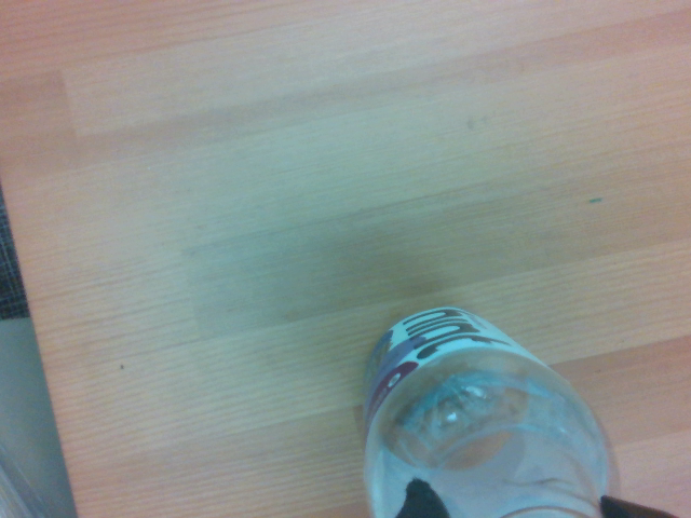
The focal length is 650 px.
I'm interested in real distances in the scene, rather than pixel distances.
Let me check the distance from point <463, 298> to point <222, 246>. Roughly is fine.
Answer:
approx. 11 cm
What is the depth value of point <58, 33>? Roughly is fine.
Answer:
approx. 27 cm
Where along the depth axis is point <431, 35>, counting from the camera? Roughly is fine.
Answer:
approx. 28 cm
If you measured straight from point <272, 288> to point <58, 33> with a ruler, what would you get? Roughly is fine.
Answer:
approx. 14 cm
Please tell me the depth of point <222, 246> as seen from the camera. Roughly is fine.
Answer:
approx. 28 cm
